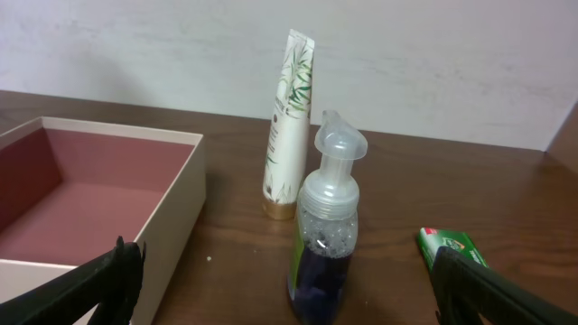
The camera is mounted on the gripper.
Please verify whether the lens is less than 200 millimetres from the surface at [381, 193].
No.
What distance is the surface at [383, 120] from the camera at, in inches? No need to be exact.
Approx. 24 inches.
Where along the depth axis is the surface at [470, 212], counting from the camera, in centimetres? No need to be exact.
Approx. 41 centimetres.
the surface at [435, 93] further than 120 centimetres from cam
No.
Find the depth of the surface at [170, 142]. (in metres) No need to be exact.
Approx. 0.33 metres.
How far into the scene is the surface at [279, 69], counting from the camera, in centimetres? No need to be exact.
Approx. 57 centimetres.
